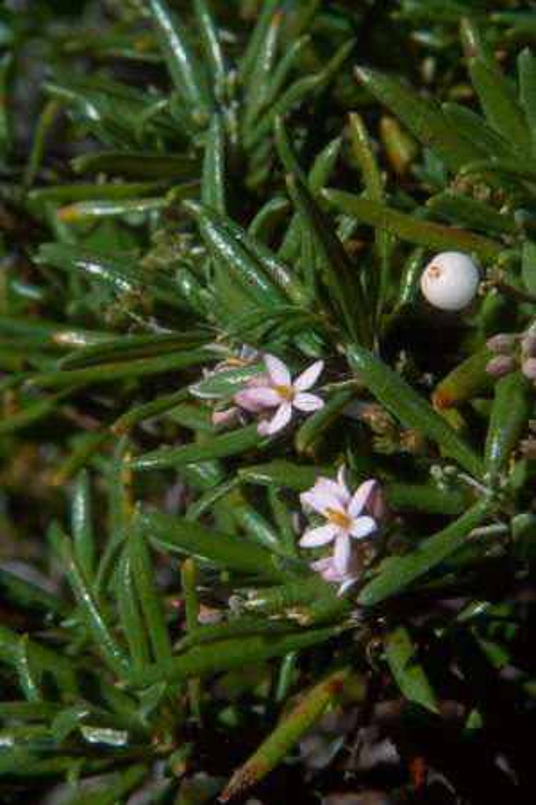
| the flower on stem at x=342, y=523 grip opening (centimetres) | 0.8 |
